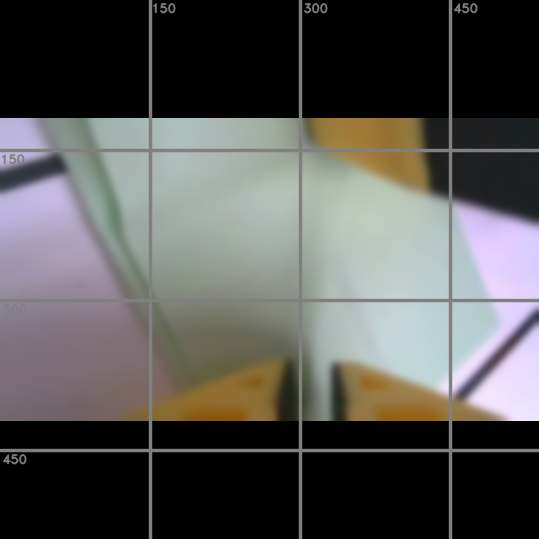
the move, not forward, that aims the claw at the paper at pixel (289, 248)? left by 0.6 cm, up by 2.3 cm
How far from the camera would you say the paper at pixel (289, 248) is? roughly 10.2 cm
